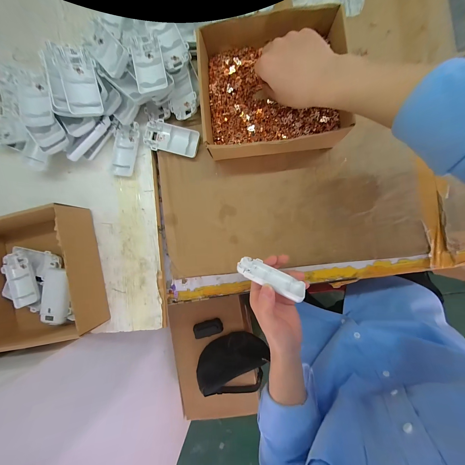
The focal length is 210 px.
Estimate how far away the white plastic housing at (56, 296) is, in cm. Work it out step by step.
Opposite edges: (58, 268), (53, 325)
True span ≈ 10.1 cm
Apparent span = √((58 − 53)² + (325 − 268)²) = 57 px
Distance = focal length × true span ÷ apparent span = 210 × 10.1 ÷ 57 = 37.2 cm
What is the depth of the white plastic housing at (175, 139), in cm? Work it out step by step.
Opposite edges: (144, 132), (198, 144)
True span ≈ 10.0 cm
Apparent span = √((198 − 144)² + (144 − 132)²) = 55 px
Distance = focal length × true span ÷ apparent span = 210 × 10.0 ÷ 55 = 38.2 cm
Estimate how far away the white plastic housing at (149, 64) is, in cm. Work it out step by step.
Opposite edges: (142, 35), (154, 92)
True span ≈ 9.0 cm
Apparent span = √((154 − 142)² + (92 − 35)²) = 58 px
Distance = focal length × true span ÷ apparent span = 210 × 9.0 ÷ 58 = 32.6 cm
